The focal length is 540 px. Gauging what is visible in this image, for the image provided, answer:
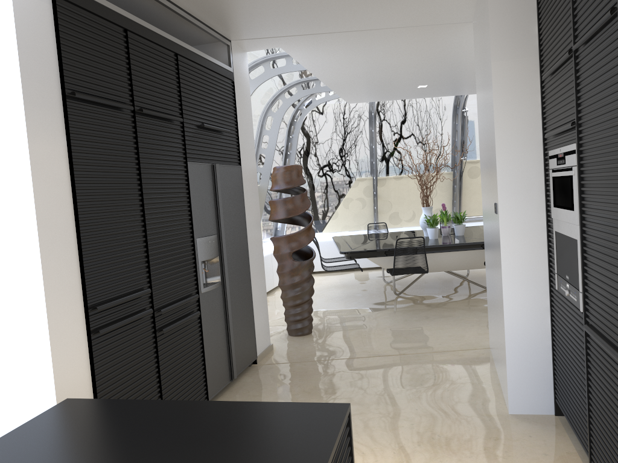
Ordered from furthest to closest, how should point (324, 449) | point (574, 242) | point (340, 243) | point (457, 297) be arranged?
point (340, 243), point (457, 297), point (574, 242), point (324, 449)

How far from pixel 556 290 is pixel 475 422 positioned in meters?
0.97

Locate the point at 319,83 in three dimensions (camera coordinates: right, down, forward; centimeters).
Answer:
(16, -224, 811)

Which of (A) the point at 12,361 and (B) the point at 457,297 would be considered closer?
(A) the point at 12,361

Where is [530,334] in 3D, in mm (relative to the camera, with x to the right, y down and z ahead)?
(1401, 654, 3380)

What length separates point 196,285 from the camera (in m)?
3.82

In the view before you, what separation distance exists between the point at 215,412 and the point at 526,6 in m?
2.95

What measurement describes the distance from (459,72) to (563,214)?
173 inches

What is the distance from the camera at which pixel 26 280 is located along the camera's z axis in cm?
242

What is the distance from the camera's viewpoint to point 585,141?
7.85 ft

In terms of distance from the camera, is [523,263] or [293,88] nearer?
[523,263]

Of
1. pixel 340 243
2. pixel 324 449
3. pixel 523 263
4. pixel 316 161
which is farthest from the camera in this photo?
pixel 316 161

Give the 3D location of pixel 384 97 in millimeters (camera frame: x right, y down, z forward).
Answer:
(1169, -2063, 8260)

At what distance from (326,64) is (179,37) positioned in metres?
1.87

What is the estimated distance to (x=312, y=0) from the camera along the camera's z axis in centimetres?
387

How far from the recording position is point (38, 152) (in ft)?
7.92

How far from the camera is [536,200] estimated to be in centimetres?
331

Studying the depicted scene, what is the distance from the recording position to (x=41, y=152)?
244 cm

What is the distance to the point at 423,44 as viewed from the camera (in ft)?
17.4

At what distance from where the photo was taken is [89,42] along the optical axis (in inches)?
111

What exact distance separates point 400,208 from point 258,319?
19.5ft

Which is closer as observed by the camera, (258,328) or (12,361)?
(12,361)

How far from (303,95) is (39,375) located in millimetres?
6458
